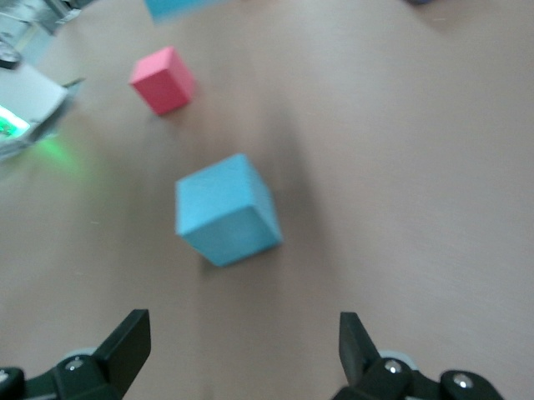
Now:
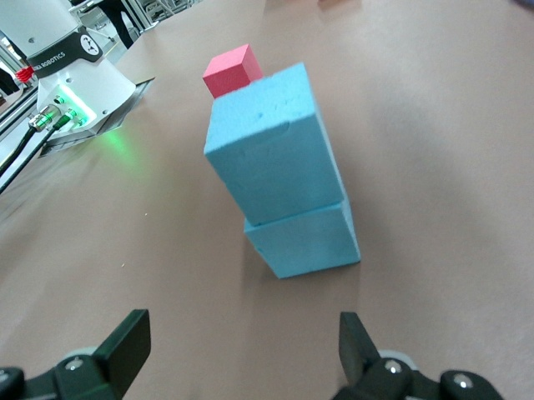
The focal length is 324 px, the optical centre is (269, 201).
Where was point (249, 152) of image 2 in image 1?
moved
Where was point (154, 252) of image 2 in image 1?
[109, 256]
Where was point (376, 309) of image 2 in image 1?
[293, 277]
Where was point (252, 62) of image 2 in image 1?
[178, 63]
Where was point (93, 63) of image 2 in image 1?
[12, 70]
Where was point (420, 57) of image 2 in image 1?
[326, 52]
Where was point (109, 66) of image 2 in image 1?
[31, 71]
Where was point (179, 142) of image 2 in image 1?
[118, 147]
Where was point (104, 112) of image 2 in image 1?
[35, 120]
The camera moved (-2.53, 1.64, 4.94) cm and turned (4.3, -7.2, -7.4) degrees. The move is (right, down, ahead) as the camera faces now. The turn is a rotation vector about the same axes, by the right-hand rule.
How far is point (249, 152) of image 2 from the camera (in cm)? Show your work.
Same point in image 1: it moved, so can't triangulate
Estimated depth ≈ 16.4 cm
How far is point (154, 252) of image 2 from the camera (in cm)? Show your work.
Same point in image 1: (109, 256)
Lens distortion: small
With the camera's turn undone = (109, 256) rotated by (-4.3, 7.2, 7.4) degrees = (148, 260)
Parallax in y = 260 - 252 = 8 px, too small to triangulate
Estimated depth ≈ 32.3 cm
